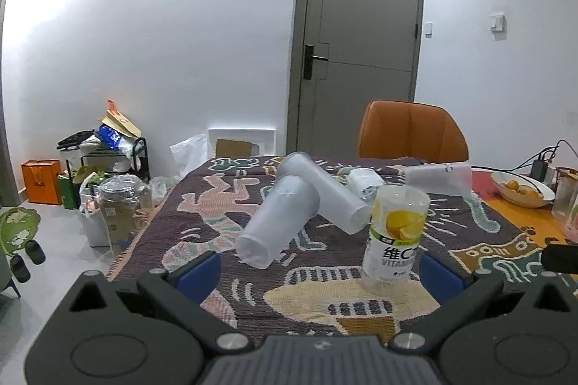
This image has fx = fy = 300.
Input: Can the hand, opened 3 cm, get around the frosted plastic cup at (291,204)? Write 1 for yes and 0 for no.
Output: 0
